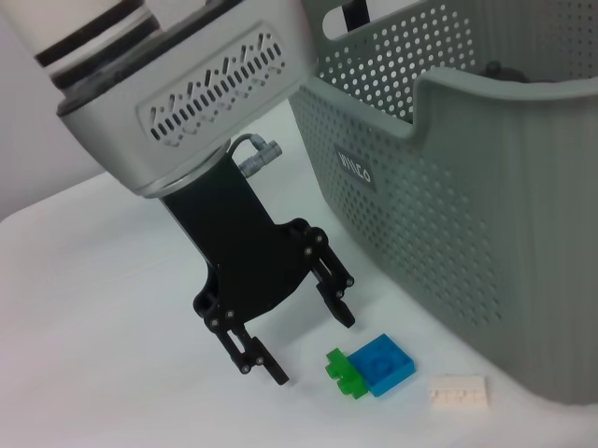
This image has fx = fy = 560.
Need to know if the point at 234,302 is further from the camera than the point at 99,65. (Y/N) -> Y
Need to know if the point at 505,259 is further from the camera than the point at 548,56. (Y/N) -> N
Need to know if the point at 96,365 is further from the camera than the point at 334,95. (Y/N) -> Y
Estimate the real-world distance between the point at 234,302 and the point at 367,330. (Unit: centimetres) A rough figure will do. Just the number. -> 11
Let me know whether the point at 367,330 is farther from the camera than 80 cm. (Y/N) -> N
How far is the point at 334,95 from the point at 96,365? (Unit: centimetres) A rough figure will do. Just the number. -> 28
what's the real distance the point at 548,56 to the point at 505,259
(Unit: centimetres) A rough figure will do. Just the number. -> 34
